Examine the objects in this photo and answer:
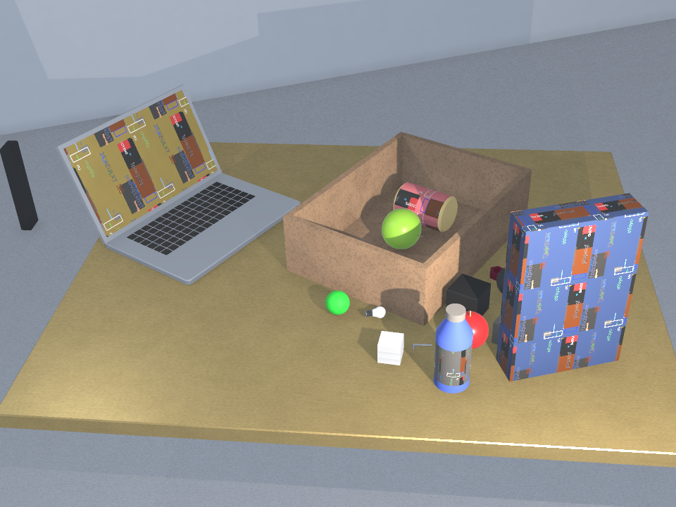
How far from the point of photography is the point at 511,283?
1320 millimetres

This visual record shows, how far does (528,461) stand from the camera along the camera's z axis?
2098 mm

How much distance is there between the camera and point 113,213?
1.75 m

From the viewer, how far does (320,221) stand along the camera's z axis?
5.521 feet

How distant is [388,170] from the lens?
6.043 ft

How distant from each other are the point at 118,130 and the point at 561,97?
8.075ft

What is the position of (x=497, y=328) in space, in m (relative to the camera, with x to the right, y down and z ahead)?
(0.263, 0.124, 1.453)

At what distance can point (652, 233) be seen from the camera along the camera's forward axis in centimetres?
288.3

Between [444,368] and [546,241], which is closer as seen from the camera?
[546,241]

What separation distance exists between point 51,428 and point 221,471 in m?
0.79

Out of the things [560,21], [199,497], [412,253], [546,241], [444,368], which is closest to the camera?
[546,241]

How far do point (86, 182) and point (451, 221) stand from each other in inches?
28.29

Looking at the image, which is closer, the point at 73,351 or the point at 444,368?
the point at 444,368

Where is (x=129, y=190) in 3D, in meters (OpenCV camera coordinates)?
(-0.421, -0.127, 1.780)

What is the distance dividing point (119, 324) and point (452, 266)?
59.1cm

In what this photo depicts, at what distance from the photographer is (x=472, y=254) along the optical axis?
1.60m

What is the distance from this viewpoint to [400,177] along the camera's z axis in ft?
6.22

